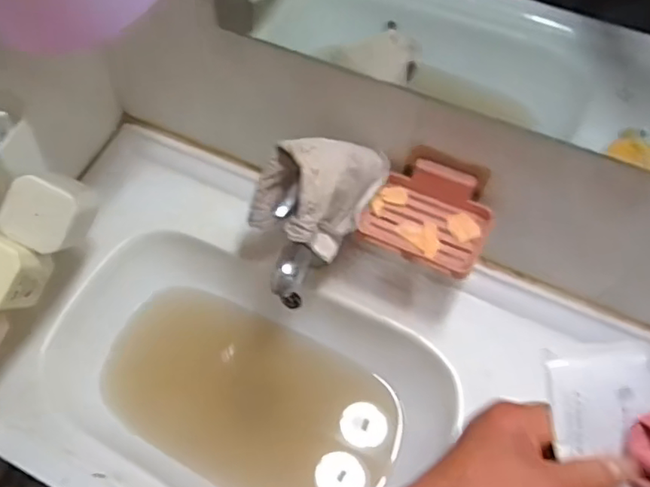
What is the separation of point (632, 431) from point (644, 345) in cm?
37.8

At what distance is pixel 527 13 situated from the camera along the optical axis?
3.082 ft

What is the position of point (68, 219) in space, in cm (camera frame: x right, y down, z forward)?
(-24.7, -2.4, 53.1)

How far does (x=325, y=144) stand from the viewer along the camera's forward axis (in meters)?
0.594

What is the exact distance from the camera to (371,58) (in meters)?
0.640

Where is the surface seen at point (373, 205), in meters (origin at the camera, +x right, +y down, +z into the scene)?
(0.050, -0.040, 0.649)

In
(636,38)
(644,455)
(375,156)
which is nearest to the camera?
(644,455)

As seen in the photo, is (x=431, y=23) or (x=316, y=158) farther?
(x=431, y=23)

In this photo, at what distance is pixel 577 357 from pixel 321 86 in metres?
0.421

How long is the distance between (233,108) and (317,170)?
0.264m

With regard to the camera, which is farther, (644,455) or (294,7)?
(294,7)

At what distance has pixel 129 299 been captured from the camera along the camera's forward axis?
718mm

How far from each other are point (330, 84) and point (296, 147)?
0.307 feet

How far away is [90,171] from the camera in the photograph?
767mm

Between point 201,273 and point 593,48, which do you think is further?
point 593,48

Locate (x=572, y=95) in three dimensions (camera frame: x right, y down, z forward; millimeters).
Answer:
(345, -206, 900)

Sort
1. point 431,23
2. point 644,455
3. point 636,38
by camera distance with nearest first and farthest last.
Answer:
point 644,455, point 636,38, point 431,23

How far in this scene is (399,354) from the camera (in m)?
0.698

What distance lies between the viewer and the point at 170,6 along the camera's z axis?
0.605 metres

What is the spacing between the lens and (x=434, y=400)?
2.234 ft

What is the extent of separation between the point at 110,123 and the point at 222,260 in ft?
0.800

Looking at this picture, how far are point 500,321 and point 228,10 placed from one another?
457mm

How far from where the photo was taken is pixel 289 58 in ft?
2.040
